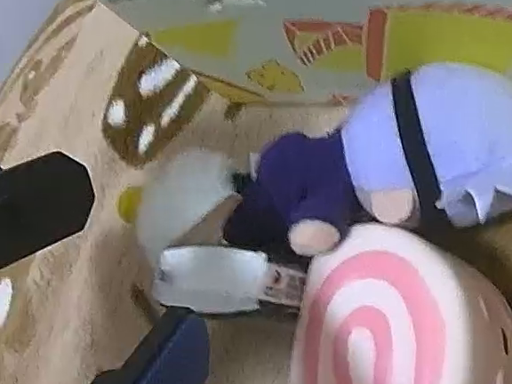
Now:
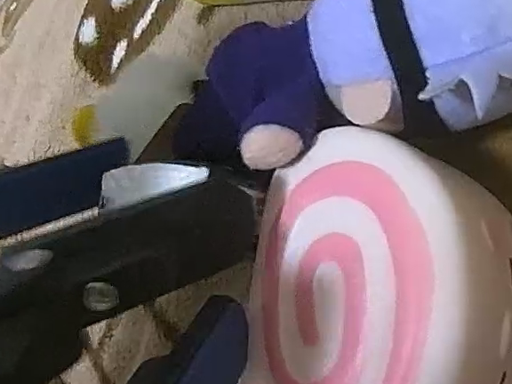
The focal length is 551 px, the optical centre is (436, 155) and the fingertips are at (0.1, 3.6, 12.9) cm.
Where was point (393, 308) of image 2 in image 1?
[413, 366]
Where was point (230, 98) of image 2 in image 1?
[279, 196]
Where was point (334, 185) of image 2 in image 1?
[366, 269]
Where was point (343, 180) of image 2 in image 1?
[373, 265]
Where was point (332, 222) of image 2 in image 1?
[363, 298]
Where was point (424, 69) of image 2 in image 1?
[439, 183]
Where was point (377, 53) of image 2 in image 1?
[401, 168]
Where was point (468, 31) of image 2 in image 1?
[472, 153]
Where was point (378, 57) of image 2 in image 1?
[402, 171]
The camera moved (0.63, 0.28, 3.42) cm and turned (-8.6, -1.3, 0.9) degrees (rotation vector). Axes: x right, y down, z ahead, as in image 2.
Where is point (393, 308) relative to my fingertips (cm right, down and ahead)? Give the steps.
In image 1: (413, 366)
Lens distortion: significant, but it mostly cancels in the depth
Corrected for the turn = (413, 366) rotated by (8.6, 1.3, -0.9) degrees = (429, 276)
Shift in x = 429 - 393 = 36 px
Pixels from centre = 429 - 436 = -7 px
Depth = (focal length * move right - pixels from centre * move ahead) / shift = (551 * 0.63 - (-7) * 3.42) / 36 = (347.13 - (-23.94)) / 36 = 371.07 / 36 = 10.3 cm
Right of the camera = (x - centre x) * depth / focal length = (393 - 436) * 10.3 / 551 = -0.8 cm
Down from the camera = (y - centre y) * depth / focal length = (308 - 155) * 10.3 / 551 = 2.9 cm
From the fingertips = (right, down, depth) - fingertips = (-0.8, 2.9, 10.3) - (0.1, 3.6, 12.9) = (-0.9, -0.7, -2.6) cm
Between the fingers? maybe
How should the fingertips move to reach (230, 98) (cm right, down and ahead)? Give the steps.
In image 1: (279, 196)
Lens distortion: too large to triangulate
Estimated depth ≈ 12.5 cm
Right of the camera ≈ -4.9 cm
Down from the camera ≈ -1.4 cm
From the fingertips = (right, down, depth) - fingertips = (-4.9, -1.4, 12.5) - (0.1, 3.6, 12.9) = (-5.0, -5.0, -0.4) cm
Between the fingers? no
